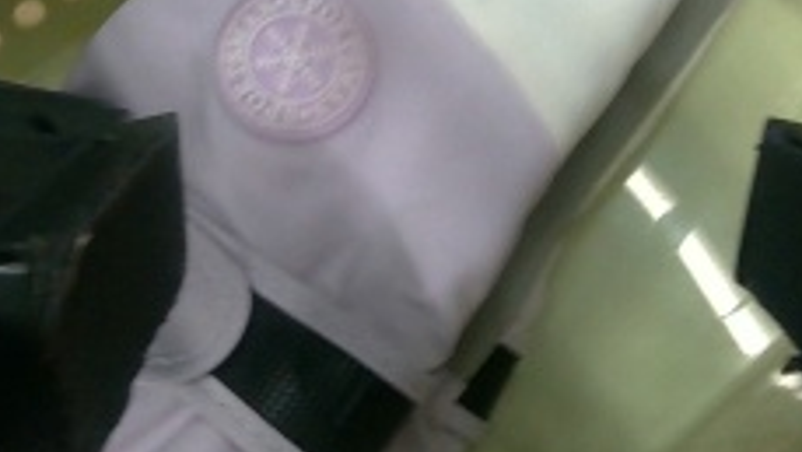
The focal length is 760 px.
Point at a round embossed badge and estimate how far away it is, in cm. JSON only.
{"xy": [292, 40], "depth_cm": 14.2}
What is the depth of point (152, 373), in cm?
12.1
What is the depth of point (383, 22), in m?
0.145
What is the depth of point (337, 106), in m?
0.139
